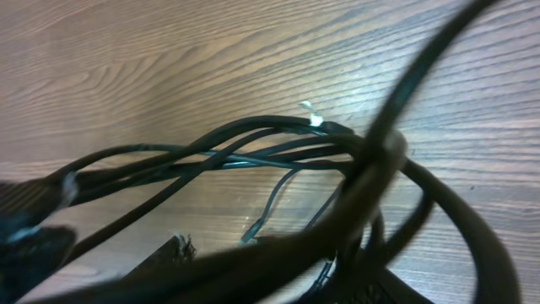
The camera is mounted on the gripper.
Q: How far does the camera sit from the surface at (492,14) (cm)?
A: 22.5
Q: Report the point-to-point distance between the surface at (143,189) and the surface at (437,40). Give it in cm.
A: 36.8
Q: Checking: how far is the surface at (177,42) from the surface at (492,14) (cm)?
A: 31.7
